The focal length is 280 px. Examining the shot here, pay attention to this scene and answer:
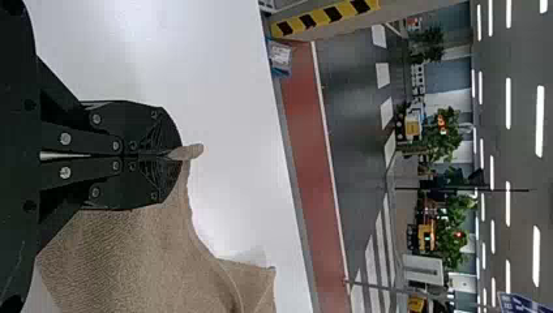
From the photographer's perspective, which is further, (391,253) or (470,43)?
(470,43)

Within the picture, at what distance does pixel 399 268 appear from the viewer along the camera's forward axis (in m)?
7.06

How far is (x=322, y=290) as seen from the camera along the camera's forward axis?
9.546ft

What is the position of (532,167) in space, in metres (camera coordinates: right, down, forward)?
(4.970, 0.237, 5.426)

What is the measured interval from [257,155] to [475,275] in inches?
558.38

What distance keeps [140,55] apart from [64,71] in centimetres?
8.3

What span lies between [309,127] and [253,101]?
92.32 inches

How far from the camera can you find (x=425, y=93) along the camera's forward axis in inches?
471.78

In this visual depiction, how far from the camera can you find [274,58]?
2.06 m

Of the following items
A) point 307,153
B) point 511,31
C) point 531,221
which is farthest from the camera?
point 511,31

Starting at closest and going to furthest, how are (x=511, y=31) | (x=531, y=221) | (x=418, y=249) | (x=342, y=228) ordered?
1. (x=342, y=228)
2. (x=531, y=221)
3. (x=511, y=31)
4. (x=418, y=249)

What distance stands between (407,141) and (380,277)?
14.957 feet

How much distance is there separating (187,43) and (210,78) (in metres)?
0.06

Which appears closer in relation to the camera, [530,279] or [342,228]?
[342,228]

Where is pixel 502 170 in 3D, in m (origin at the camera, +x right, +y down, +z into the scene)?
(6.327, 0.415, 7.821)

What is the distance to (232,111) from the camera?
45.0cm

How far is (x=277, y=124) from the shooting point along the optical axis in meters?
0.56

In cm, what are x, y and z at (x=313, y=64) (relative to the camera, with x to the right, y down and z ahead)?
(39.2, -96.1, 298.4)

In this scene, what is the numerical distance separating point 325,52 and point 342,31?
80.8 cm

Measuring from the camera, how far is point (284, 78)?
238.9 cm

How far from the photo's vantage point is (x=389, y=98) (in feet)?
24.75

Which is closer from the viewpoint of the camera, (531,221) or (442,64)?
(531,221)

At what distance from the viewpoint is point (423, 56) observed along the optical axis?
11.92 metres
